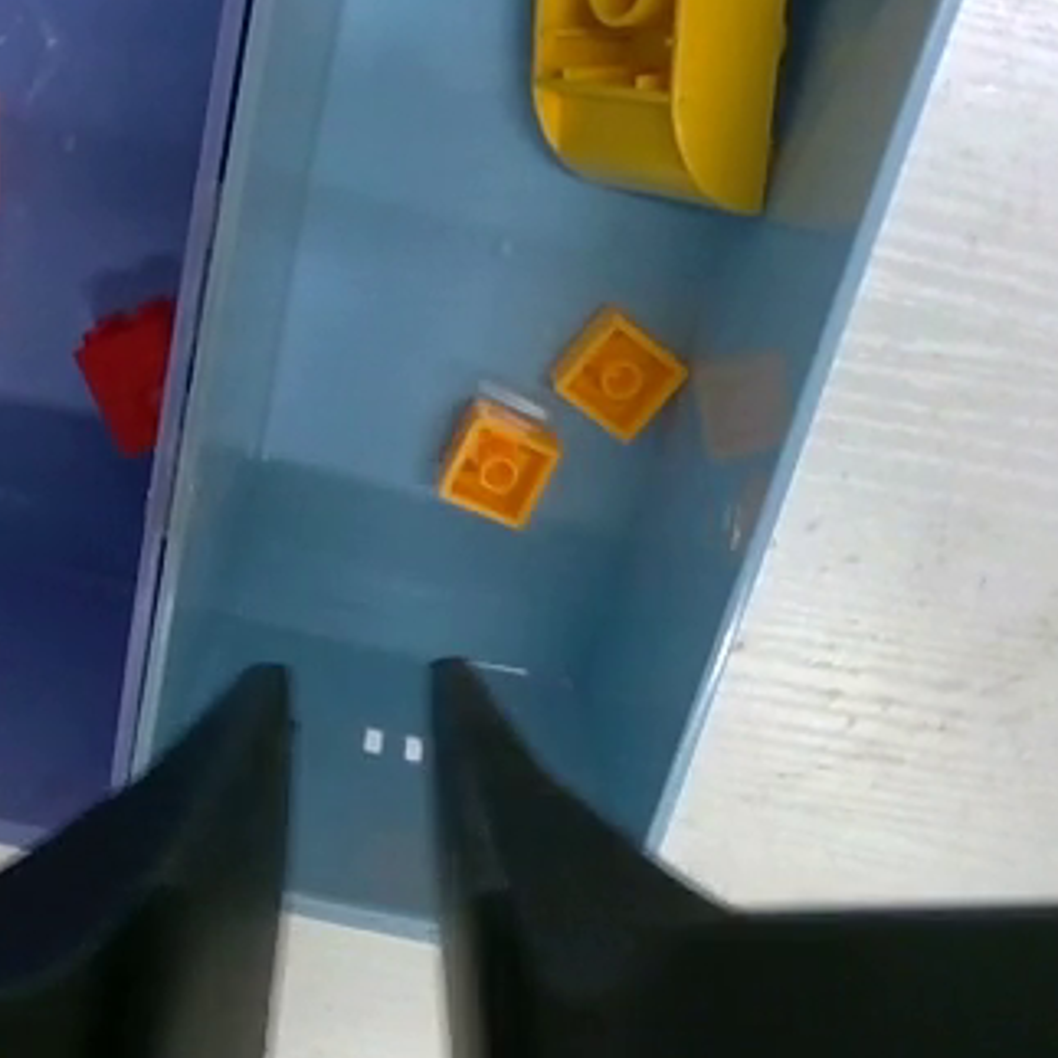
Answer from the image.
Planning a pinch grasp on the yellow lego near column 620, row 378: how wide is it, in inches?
Close to 0.7 inches.
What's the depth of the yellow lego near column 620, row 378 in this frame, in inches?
Looks like 8.5 inches.
